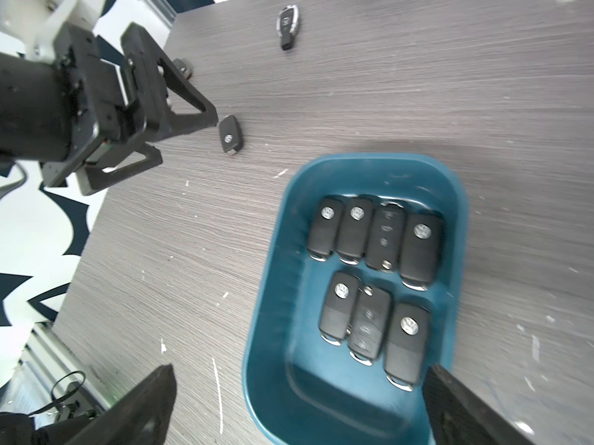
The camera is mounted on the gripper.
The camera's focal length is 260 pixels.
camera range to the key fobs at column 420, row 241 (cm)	24
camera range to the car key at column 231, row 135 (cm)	42
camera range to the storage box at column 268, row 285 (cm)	26
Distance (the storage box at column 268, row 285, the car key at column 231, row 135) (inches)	10
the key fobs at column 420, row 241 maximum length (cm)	6
